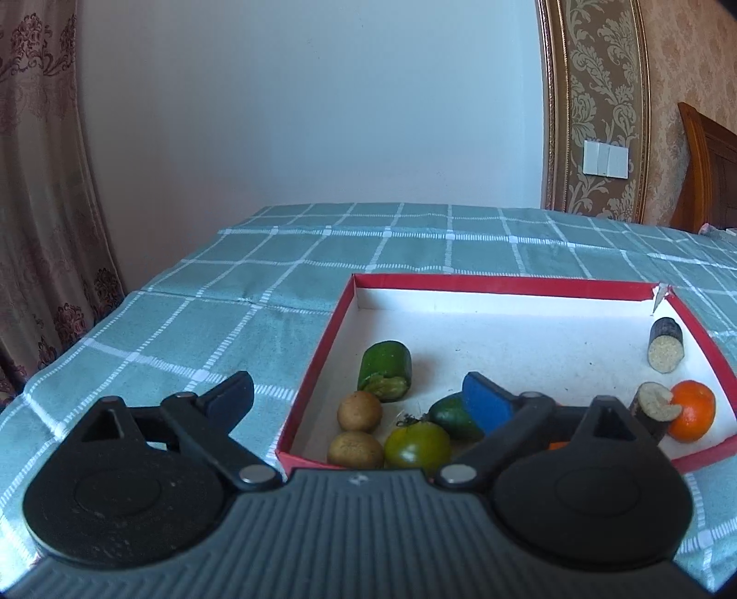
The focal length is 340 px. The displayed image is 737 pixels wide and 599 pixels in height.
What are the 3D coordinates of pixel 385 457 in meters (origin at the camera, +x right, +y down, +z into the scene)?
(0.013, 0.082, 0.157)

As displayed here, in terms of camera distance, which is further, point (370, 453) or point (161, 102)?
point (161, 102)

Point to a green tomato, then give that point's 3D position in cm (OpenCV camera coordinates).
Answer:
(417,444), at (2.8, 7.3, 15.1)

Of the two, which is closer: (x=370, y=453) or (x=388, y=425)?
(x=370, y=453)

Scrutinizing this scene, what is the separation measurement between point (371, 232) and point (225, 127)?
1.746 ft

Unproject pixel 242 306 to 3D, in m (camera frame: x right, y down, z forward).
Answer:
(-0.119, 0.014, 0.338)

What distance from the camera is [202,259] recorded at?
0.473 metres

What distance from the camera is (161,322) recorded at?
32.1cm

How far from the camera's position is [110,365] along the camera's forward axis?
261 millimetres

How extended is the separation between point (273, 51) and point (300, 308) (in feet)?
2.263

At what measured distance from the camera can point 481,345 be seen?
0.255 meters

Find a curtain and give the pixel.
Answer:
(41,184)

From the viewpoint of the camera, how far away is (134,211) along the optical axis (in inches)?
32.09

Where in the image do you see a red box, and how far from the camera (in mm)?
(501, 282), 285 mm

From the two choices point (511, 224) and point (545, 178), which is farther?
point (545, 178)

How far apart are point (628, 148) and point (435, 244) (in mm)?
767

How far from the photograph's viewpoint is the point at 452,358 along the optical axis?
0.804 feet

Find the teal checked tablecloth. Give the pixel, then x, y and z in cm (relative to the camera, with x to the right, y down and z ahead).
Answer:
[193, 332], at (-15.9, 3.9, 30.3)

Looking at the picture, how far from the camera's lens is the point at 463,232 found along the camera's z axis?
18.98 inches

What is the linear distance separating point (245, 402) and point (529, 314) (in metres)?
0.254

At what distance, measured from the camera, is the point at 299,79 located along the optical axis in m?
0.693
